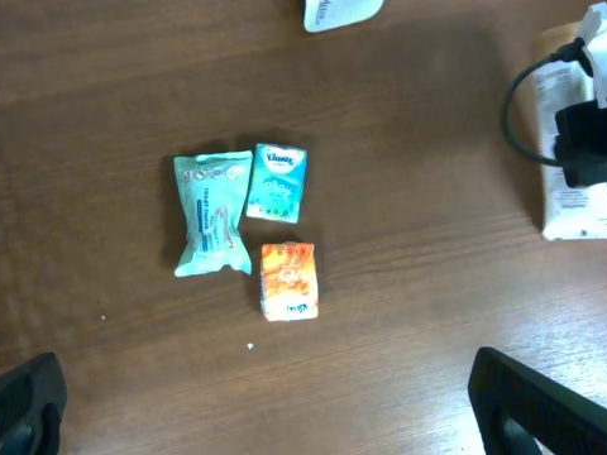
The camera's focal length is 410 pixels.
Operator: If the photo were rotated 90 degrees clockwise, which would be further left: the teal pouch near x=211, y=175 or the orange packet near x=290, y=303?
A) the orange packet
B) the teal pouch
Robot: A
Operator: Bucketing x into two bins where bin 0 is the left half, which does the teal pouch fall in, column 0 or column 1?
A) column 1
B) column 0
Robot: B
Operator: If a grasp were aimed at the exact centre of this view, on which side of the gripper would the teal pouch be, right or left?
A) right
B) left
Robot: B
